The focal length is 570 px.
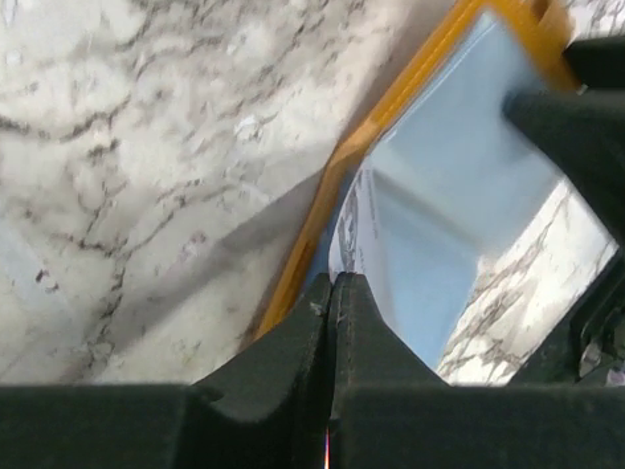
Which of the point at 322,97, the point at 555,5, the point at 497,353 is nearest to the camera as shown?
the point at 322,97

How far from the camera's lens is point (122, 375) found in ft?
0.506

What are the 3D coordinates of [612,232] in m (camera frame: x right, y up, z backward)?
(0.097, 0.001, -0.178)

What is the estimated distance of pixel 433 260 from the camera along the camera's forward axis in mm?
213

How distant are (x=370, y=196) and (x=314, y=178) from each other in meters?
0.020

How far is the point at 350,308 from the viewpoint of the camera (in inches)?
4.53

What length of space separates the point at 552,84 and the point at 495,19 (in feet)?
0.147

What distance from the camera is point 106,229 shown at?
0.139m

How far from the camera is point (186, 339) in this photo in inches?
6.44

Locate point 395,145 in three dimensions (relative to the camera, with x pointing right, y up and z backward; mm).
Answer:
(26, 28, -180)

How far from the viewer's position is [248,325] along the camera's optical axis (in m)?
0.177

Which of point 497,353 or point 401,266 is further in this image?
point 497,353

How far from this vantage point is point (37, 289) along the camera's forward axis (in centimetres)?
13.3

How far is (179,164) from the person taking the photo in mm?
145

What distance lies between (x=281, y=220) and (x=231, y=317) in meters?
0.032

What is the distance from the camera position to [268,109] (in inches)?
6.18

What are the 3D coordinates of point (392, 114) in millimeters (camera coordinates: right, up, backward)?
(25, 37, -175)

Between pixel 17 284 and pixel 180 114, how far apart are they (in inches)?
2.05

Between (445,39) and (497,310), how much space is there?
0.161 meters

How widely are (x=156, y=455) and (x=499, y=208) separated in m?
0.206

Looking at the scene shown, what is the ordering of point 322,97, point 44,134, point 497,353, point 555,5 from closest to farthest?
point 44,134
point 322,97
point 555,5
point 497,353

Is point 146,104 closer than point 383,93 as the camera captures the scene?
Yes
